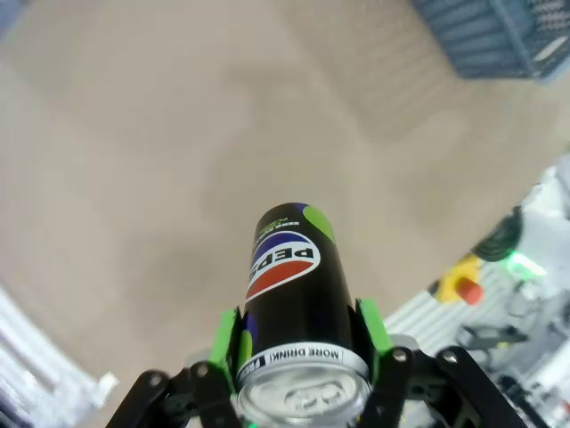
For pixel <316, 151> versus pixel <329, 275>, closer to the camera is pixel <329, 275>.
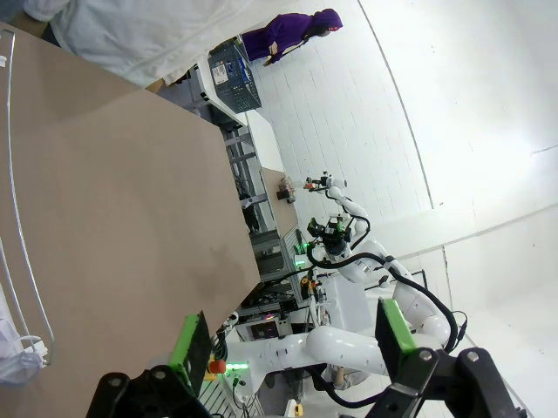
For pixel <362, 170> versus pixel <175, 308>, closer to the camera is pixel <175, 308>.
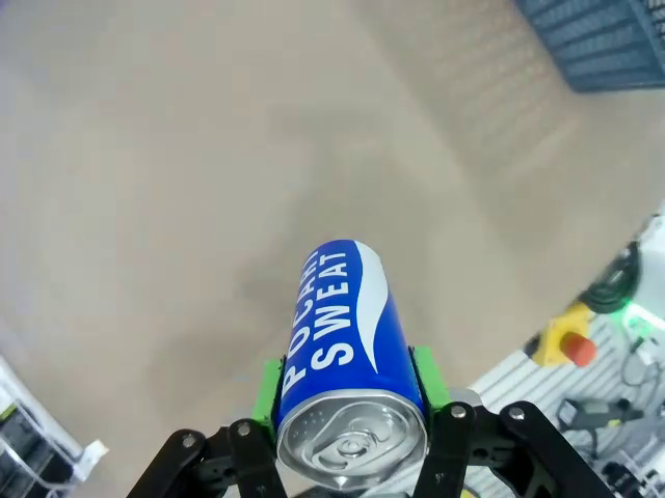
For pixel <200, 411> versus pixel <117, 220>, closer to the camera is pixel <117, 220>.
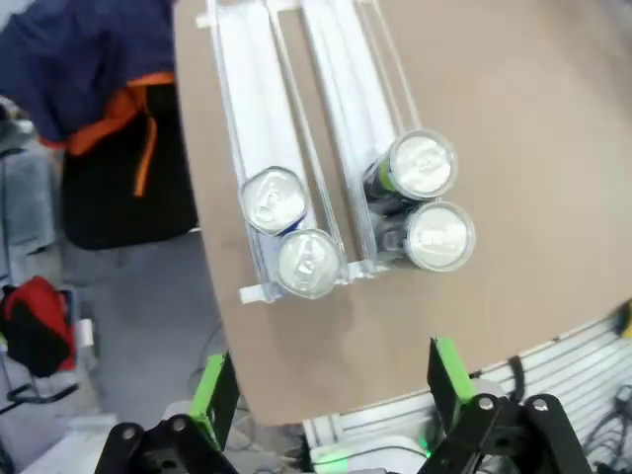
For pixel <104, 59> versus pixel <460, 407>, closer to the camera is pixel <460, 407>.
